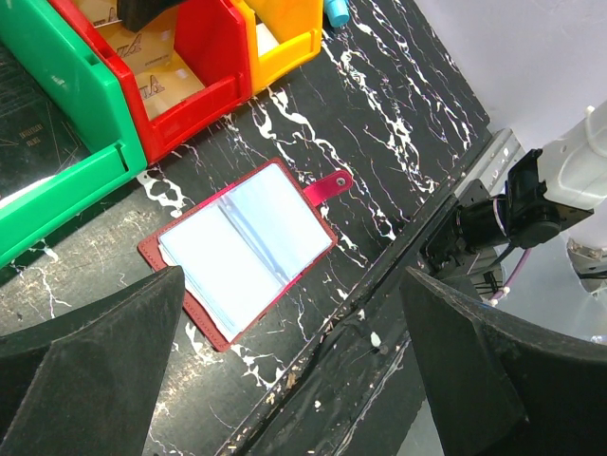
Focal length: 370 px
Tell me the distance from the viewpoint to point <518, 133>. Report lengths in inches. The camera's distance to point <518, 133> comes out to 26.1in.
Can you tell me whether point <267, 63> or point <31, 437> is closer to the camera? Between point <267, 63> and point <31, 437>, the lens is nearest to point <31, 437>.
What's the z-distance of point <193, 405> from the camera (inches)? In this image, the depth of point <193, 405> is roughly 10.4in.
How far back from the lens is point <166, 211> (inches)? The distance from the camera to point <166, 211> is 11.5in.
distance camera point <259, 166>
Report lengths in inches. The distance between the lens and point <259, 166> is 13.9in.
